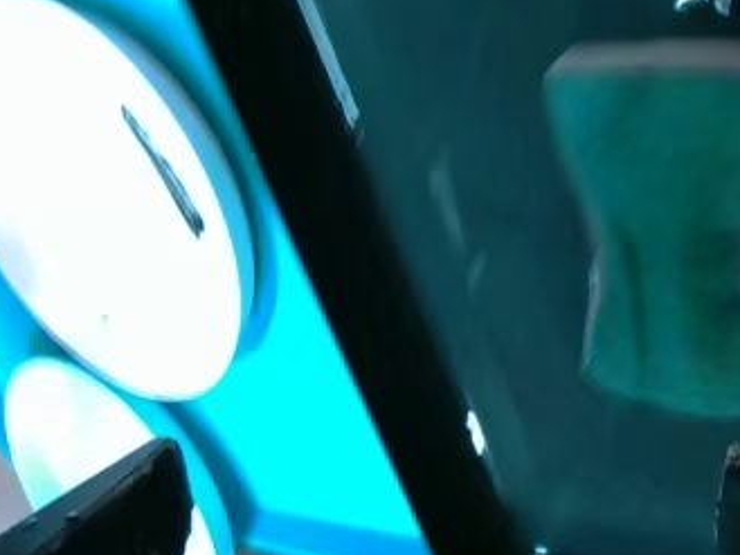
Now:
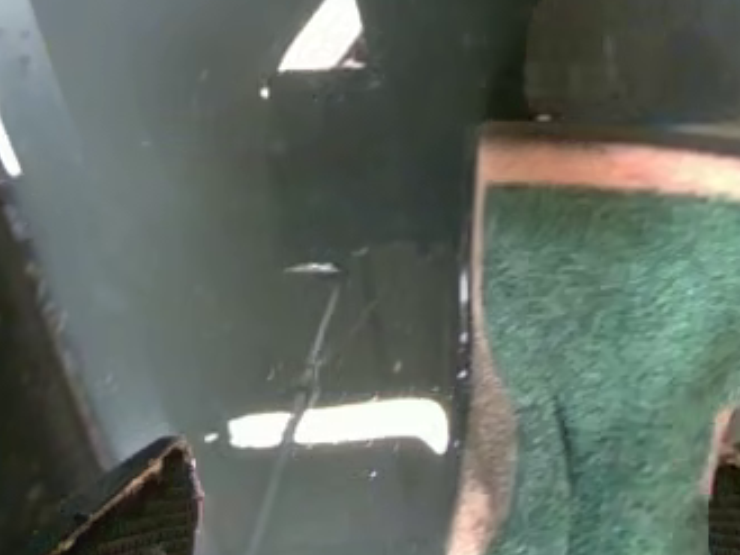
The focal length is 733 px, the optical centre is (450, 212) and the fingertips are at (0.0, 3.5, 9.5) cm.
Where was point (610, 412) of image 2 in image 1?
[645, 219]
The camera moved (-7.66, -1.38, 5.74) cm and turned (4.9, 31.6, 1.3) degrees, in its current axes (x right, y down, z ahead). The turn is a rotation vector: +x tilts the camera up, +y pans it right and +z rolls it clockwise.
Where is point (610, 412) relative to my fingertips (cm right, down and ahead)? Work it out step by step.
Same point in image 1: (645, 219)
Lens distortion: small
Corrected for the turn = (645, 219) rotated by (-4.9, -31.6, -1.3) degrees = (231, 284)
Parallax in x = 231 − 610 = -379 px
Pixels from centre = 231 − 450 = -219 px
Depth = (focal length × move right − pixels from centre × move ahead) ÷ parallax = (733 × (-7.66) − (-219) × 5.74) ÷ (-379) = (-5614.78 − (-1257.06)) ÷ (-379) = -4357.72 ÷ (-379) = 11.5 cm
Right of the camera = (x − centre x) × depth ÷ focal length = (610 − 450) × 11.5 ÷ 733 = 2.5 cm
Down from the camera = (y − centre y) × depth ÷ focal length = (412 − 212) × 11.5 ÷ 733 = 3.1 cm
Offset = (right, down, depth) − fingertips = (2.5, 3.1, 11.5) − (0.0, 3.5, 9.5) = (2.5, -0.4, 2.0) cm
Would closing now pinch that exact spot? no
